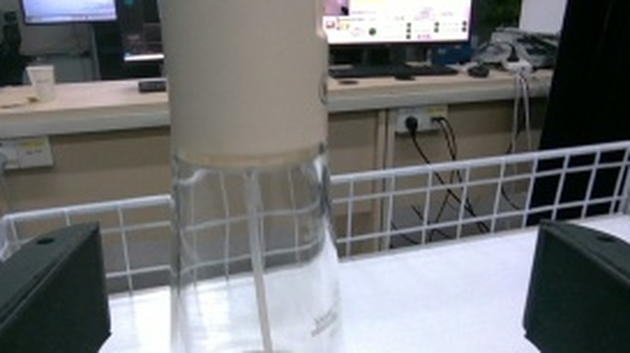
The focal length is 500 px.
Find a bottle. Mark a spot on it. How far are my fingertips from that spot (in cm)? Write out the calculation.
Where the fingertips would meet: at (319, 241), depth ≈ 11.4 cm
Bottle: at (257, 351), depth ≈ 14.5 cm
Forward = object depth - fingertip depth = 14.5 - 11.4 = 3.1 cm
Right of the fingertips ≈ -1.5 cm
Down from the fingertips ≈ 3.4 cm
Distance = √(forward² + right² + down²) = √(3.1² + (-1.5)² + 3.4²) = 4.8 cm
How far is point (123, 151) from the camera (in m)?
1.393
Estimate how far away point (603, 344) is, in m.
0.081
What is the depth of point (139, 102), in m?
1.371
